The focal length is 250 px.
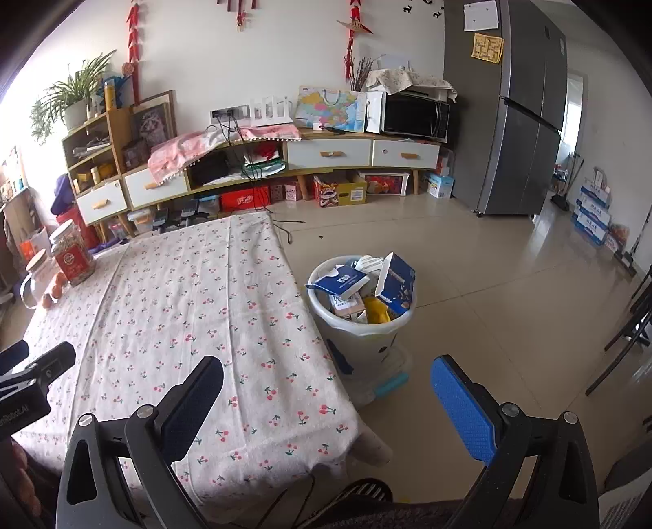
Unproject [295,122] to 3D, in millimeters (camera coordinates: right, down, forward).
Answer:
(-187, -959, 1231)

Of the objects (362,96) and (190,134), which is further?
(362,96)

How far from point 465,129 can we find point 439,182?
1.393ft

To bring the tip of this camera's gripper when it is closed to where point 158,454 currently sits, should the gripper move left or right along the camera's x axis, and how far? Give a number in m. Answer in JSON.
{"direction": "left", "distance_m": 0.046}

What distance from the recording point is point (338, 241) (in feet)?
3.550

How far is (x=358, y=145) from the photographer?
1215 millimetres

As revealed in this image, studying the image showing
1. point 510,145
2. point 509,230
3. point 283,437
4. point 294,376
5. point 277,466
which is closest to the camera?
point 277,466

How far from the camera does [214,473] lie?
0.611 feet

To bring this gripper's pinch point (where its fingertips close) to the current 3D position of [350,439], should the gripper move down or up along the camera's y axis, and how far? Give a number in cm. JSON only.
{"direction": "down", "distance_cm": 12.5}

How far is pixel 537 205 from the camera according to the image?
1.400 meters

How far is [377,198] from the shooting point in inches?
57.48

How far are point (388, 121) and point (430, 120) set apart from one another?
0.942ft

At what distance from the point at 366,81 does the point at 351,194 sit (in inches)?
30.05

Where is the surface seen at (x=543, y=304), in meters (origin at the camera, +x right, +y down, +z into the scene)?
(0.948, 0.081, 0.798)

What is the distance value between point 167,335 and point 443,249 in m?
1.108

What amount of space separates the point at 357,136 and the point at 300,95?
17.44 inches

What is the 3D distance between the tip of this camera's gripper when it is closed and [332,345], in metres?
0.291

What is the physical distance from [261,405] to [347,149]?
1.316 meters

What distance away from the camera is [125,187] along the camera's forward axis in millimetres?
946

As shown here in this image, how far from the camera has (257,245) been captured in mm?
497

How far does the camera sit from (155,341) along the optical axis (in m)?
0.309

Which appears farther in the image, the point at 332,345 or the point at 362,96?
the point at 362,96

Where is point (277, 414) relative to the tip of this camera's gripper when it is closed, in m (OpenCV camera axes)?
(-0.056, 0.103, 0.117)

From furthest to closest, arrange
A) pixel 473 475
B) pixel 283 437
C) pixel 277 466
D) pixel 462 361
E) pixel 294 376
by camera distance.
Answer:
1. pixel 462 361
2. pixel 473 475
3. pixel 294 376
4. pixel 283 437
5. pixel 277 466

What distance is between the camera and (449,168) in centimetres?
145.4

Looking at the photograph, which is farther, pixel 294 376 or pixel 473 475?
pixel 473 475

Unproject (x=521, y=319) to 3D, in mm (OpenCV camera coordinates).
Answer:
(739, 126, 746)
